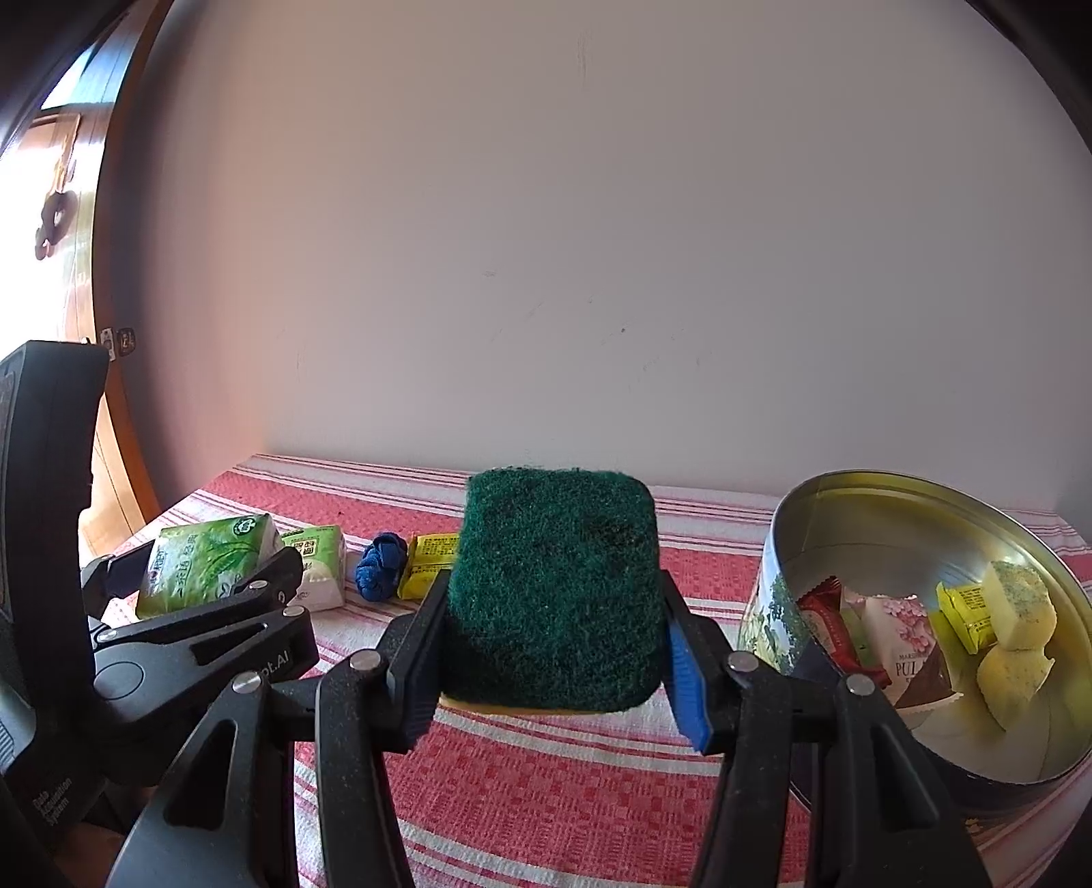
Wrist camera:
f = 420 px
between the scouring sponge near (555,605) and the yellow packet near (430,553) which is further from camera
the yellow packet
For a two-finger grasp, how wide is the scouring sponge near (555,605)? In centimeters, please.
5 centimeters
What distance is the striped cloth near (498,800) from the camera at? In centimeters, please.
13 centimeters
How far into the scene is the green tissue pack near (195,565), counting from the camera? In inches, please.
5 inches
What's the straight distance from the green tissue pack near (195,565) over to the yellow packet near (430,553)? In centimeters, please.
15 centimeters
